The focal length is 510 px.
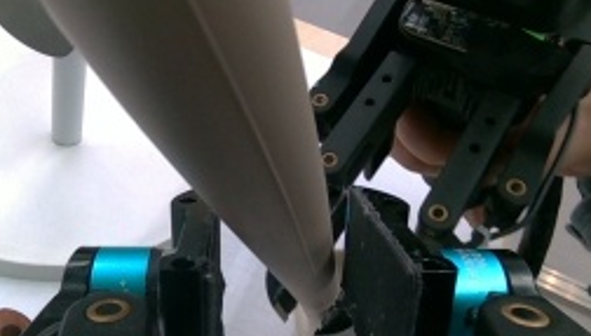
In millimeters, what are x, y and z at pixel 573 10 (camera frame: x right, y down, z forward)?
(80, -46, 163)

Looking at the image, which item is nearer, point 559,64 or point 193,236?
point 193,236

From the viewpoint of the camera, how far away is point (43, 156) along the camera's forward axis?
29.9cm

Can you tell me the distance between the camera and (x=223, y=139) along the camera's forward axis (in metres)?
0.056

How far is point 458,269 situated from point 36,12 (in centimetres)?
22.2

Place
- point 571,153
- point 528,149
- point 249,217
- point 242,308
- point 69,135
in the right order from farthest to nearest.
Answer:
1. point 69,135
2. point 242,308
3. point 571,153
4. point 528,149
5. point 249,217

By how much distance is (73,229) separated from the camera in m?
0.268

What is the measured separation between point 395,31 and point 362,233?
0.336 ft

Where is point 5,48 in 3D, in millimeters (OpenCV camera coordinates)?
(-231, -96, 387)

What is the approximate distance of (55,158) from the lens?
0.987 feet

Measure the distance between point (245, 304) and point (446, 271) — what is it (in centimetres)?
21.9

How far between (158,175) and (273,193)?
0.869 ft

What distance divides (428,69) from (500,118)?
30mm

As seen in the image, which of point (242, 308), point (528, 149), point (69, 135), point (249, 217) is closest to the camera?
point (249, 217)

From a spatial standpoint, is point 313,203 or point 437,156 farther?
point 437,156

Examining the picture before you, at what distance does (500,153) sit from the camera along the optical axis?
0.161 meters

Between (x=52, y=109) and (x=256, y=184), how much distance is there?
0.912 feet

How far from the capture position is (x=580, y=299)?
4.278 ft

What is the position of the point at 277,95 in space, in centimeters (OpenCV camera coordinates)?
(-0.2, -0.8, 5.7)

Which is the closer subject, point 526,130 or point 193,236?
point 193,236

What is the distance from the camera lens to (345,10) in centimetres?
222.3

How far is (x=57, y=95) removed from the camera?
0.949 feet

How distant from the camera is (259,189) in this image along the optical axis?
6.5 cm
